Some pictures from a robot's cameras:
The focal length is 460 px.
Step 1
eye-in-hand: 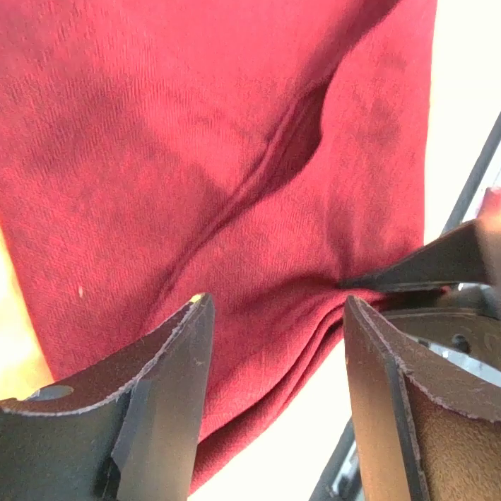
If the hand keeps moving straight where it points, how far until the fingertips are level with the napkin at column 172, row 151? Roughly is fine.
0.07 m
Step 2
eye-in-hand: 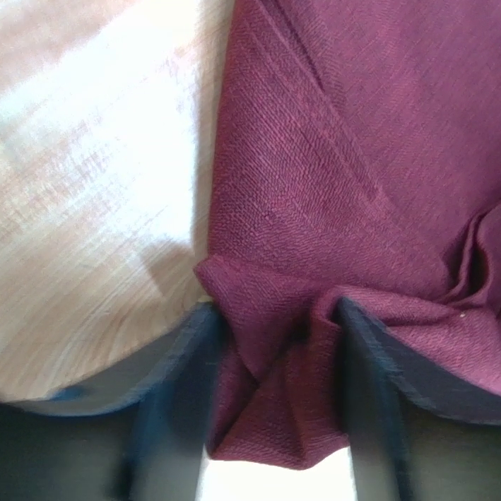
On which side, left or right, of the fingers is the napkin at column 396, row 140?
Right
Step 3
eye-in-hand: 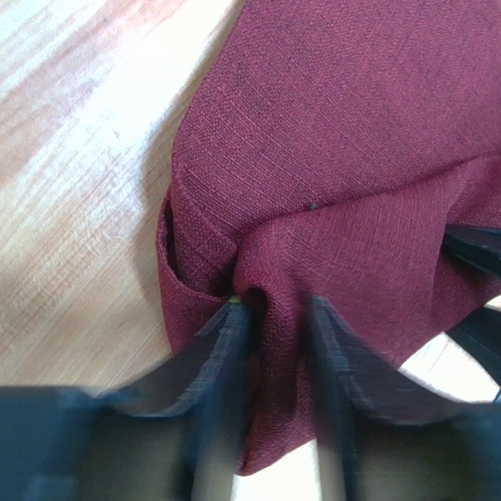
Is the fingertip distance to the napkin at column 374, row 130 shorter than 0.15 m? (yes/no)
Yes
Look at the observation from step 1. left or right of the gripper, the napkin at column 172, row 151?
Left
